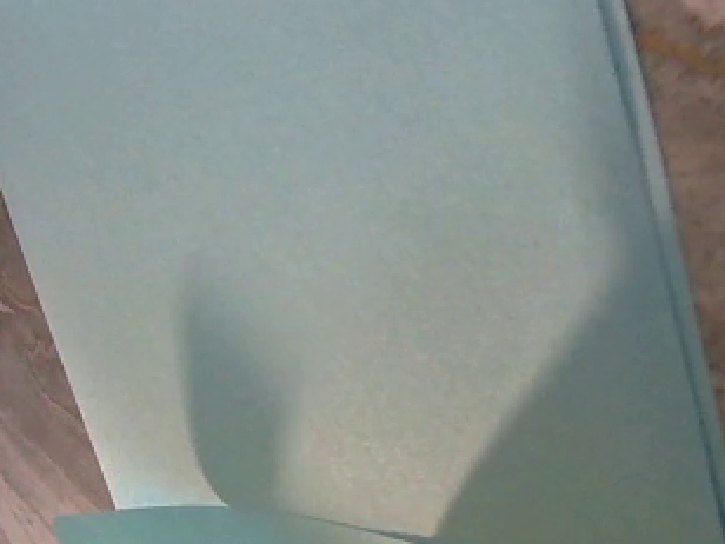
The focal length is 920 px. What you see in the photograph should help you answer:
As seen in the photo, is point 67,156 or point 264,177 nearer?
point 264,177

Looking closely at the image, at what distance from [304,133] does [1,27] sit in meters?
0.07

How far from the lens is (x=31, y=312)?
149 mm

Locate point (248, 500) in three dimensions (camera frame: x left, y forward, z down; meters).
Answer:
(0.014, 0.108, 0.027)

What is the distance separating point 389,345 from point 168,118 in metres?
0.04

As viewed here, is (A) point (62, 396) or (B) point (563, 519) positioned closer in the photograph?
(B) point (563, 519)

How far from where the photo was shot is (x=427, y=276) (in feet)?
0.24

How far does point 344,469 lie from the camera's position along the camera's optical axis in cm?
9.0

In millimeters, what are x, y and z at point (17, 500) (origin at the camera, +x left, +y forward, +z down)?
(72, 189, 48)

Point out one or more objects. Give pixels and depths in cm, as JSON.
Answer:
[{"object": "sky-blue paper", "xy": [302, 102], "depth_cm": 7.9}]

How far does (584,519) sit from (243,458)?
49mm

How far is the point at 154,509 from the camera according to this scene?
128 mm

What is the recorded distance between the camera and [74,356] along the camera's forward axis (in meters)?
0.14

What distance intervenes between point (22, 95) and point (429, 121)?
3.12 inches

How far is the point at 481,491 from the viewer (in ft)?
0.25

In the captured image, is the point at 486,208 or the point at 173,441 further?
the point at 173,441

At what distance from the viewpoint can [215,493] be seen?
114 mm

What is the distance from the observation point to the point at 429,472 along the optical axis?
8.0cm
